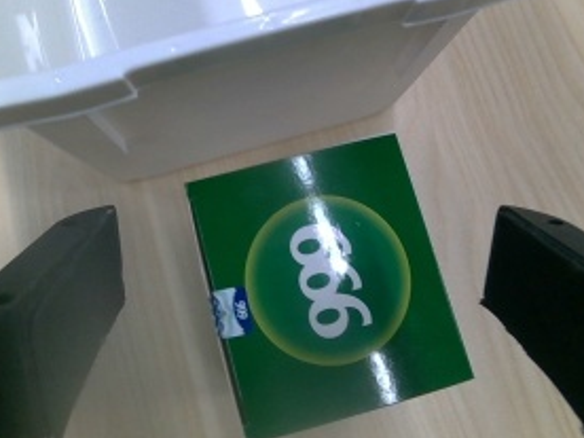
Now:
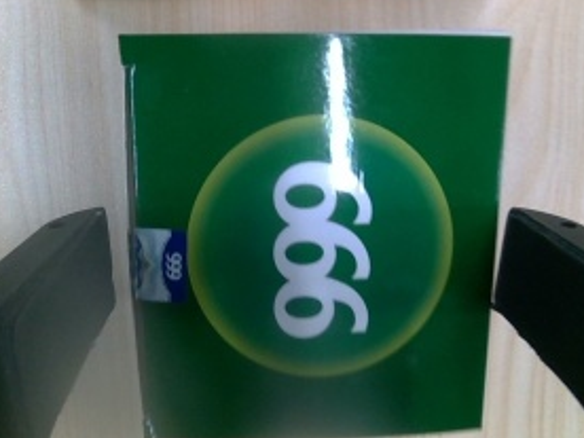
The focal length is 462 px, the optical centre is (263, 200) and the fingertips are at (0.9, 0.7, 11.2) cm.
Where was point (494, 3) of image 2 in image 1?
[400, 119]
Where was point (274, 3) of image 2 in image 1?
[257, 155]
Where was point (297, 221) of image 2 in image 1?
[309, 262]
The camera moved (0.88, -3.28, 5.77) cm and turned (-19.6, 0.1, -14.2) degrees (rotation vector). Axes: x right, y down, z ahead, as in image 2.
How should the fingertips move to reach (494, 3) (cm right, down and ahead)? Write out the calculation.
Match in image 1: (400, 119)
Lens distortion: small
With the camera's turn undone = (400, 119) rotated by (19.6, -0.1, 14.2) degrees = (453, -17)
Parallax in x = 453 - 494 = -41 px
Pixels from centre = 453 - 263 = 190 px
Depth = (focal length * move right - pixels from centre * move ahead) / parallax = (462 * 0.88 - 190 * 5.77) / (-41) = (406.56 - 1096.3) / (-41) = -689.74 / (-41) = 16.8 cm
Right of the camera = (x - centre x) * depth / focal length = (494 - 263) * 16.8 / 462 = 8.4 cm
Down from the camera = (y - centre y) * depth / focal length = (3 - 200) * 16.8 / 462 = -7.2 cm
From the fingertips = (right, down, depth) - fingertips = (8.4, -7.2, 16.8) - (0.9, 0.7, 11.2) = (7.5, -7.9, 5.6) cm
Between the fingers? no
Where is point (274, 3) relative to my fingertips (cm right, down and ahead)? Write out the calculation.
Match in image 1: (257, 155)
Lens distortion: small
With the camera's turn undone = (257, 155) rotated by (19.6, -0.1, 14.2) degrees = (289, -15)
Parallax in y = -15 - 3 = -18 px
Pixels from centre = -15 - 200 = -215 px
Depth = (focal length * move down - pixels from centre * move ahead) / parallax = (462 * (-3.28) - (-215) * 5.77) / (-18) = (-1515.36 - (-1240.55)) / (-18) = -274.81 / (-18) = 15.3 cm
Right of the camera = (x - centre x) * depth / focal length = (274 - 263) * 15.3 / 462 = 0.4 cm
Down from the camera = (y - centre y) * depth / focal length = (3 - 200) * 15.3 / 462 = -6.5 cm
From the fingertips = (right, down, depth) - fingertips = (0.4, -6.5, 15.3) - (0.9, 0.7, 11.2) = (-0.5, -7.2, 4.1) cm
Between the fingers? no
